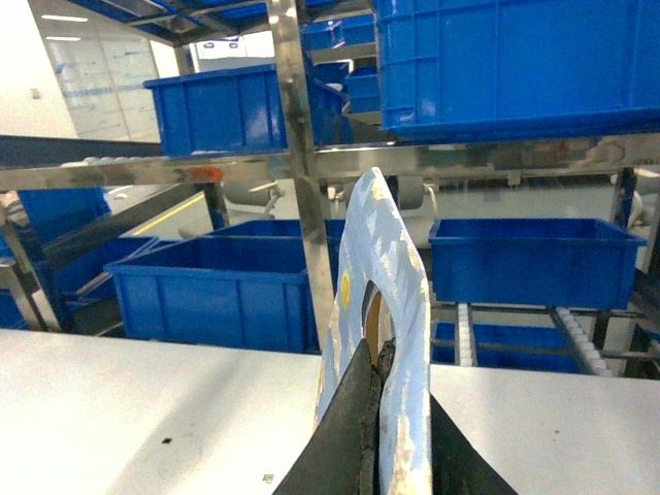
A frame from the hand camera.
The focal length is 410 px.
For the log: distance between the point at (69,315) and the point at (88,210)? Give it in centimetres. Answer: 32.1 centimetres.
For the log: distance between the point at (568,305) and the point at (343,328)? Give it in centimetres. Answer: 100.2 centimetres.
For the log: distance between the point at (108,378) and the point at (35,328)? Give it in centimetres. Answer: 34.6 centimetres.
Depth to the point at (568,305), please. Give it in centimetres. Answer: 97.9 centimetres.
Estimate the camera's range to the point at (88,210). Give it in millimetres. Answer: 1110 millimetres.
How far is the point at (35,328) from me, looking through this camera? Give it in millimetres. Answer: 928 millimetres.
